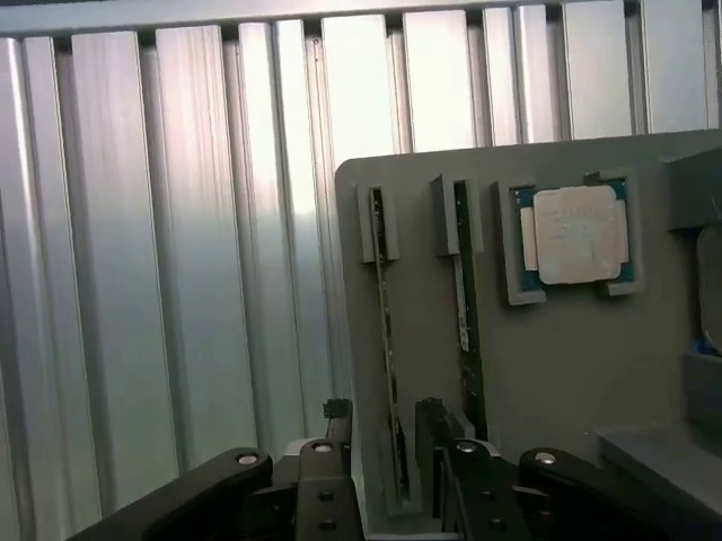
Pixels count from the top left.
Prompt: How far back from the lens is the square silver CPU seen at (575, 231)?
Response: 199mm

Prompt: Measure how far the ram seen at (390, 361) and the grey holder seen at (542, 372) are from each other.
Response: 76mm

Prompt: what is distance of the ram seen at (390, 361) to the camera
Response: 199mm

